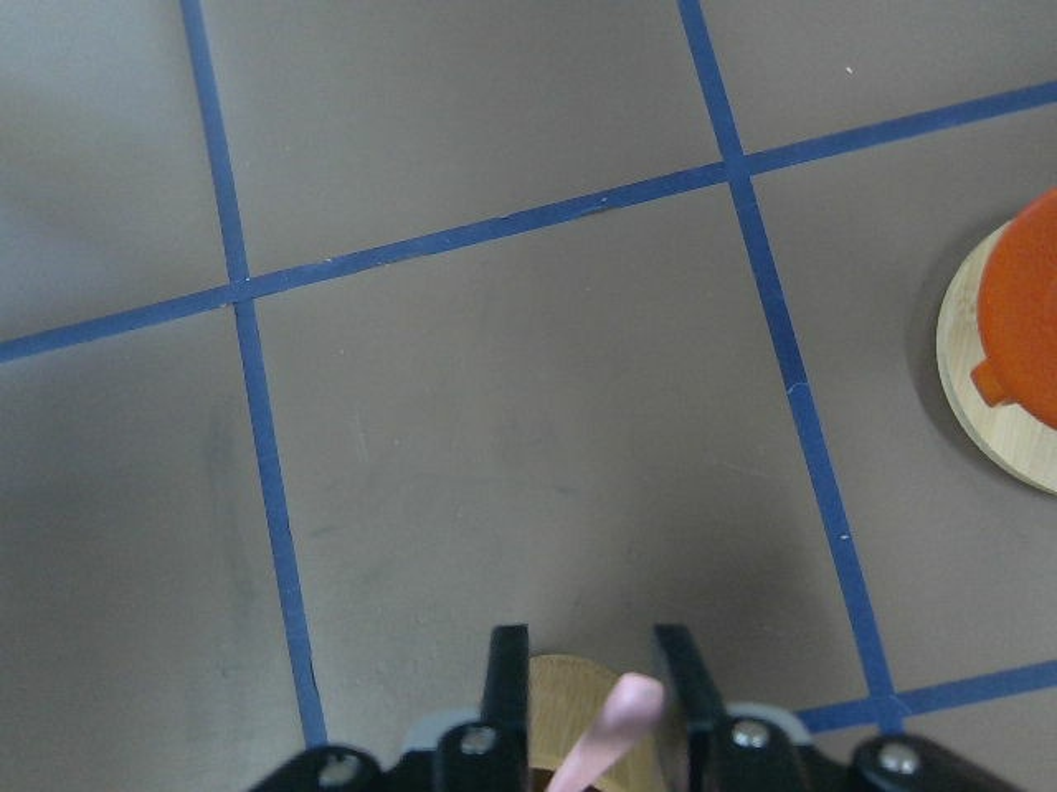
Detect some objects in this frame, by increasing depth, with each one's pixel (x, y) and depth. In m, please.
- orange bowl: [1018, 287], 0.194 m
- round wooden board: [1009, 436], 0.306 m

